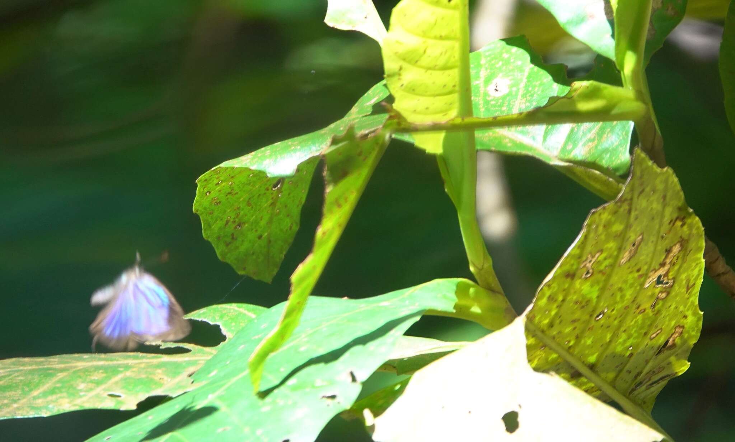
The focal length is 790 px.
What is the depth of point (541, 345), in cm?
23.8
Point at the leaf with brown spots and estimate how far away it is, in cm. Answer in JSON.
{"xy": [625, 296], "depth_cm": 23.5}
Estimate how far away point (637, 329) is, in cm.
24.5
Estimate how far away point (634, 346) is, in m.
0.247
